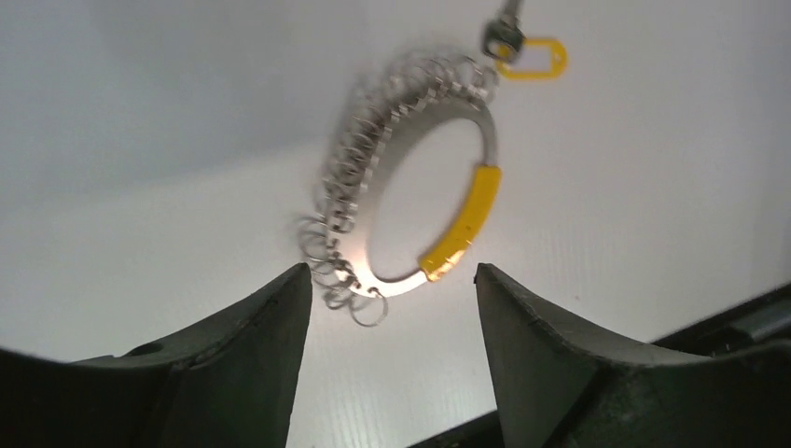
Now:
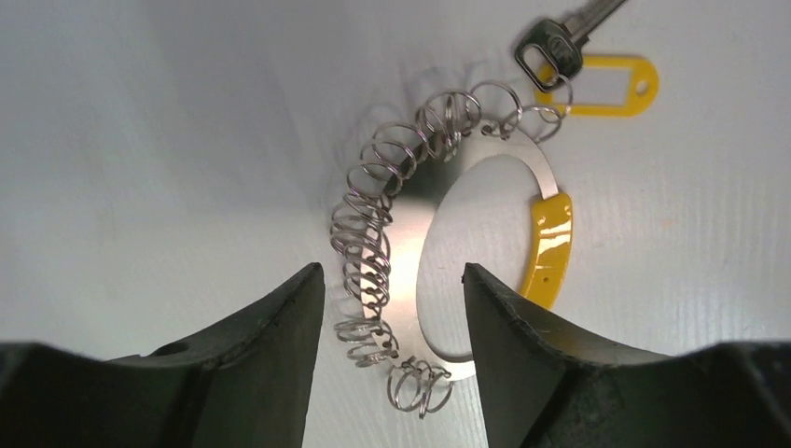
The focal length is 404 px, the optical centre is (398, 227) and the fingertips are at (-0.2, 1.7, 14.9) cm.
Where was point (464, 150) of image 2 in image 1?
[431, 112]
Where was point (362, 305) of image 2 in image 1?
[327, 244]
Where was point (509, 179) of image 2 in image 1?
[464, 138]
